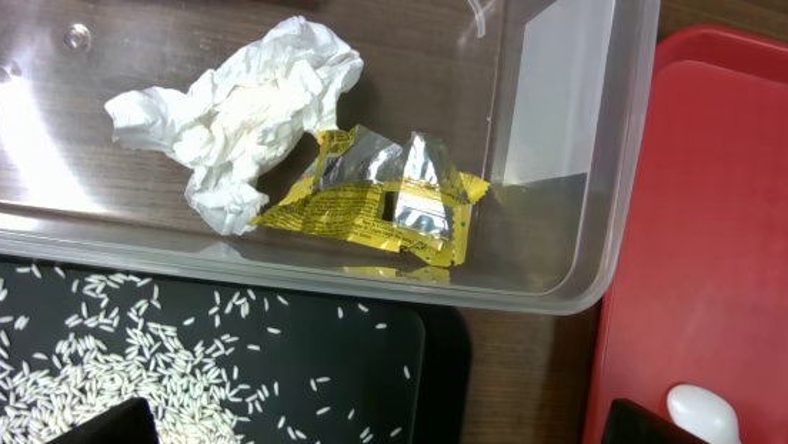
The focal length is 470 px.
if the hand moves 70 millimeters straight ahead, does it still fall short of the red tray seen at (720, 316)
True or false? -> True.
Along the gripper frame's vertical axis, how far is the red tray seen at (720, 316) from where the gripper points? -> Down 82 millimeters.
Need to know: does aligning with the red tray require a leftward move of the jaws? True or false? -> False.
